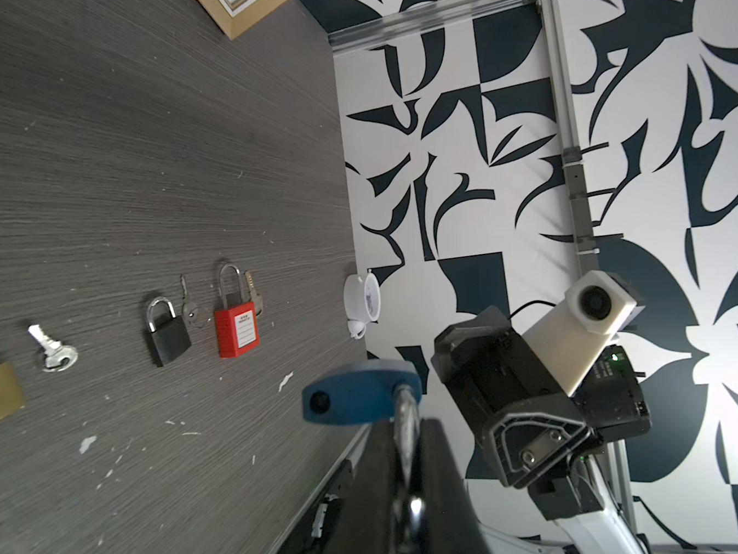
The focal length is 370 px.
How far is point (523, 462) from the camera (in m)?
0.229
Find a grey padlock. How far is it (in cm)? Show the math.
Location: (169, 337)
Endpoints: (155, 298), (176, 358)
Span in pixels = sqrt((176 - 155)^2 + (358 - 298)^2) = 64 px
Actual span ≈ 5.1 cm
Distance from the camera = focal length * actual span / span in pixels = 370 * 5.1 / 64 = 29.5 cm
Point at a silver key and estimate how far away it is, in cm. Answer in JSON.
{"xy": [63, 355], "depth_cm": 24.0}
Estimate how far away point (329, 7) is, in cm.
73.4
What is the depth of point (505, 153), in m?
0.744
